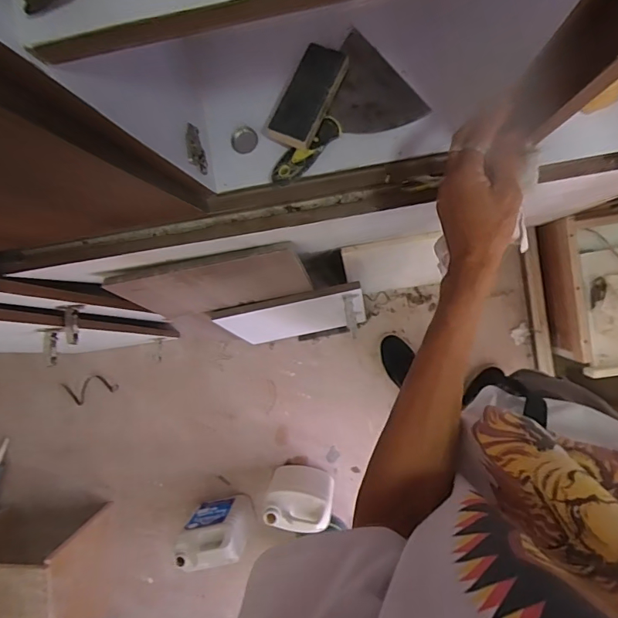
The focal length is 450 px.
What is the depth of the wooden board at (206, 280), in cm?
90.5
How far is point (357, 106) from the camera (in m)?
0.56
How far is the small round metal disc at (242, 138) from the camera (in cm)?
59.7
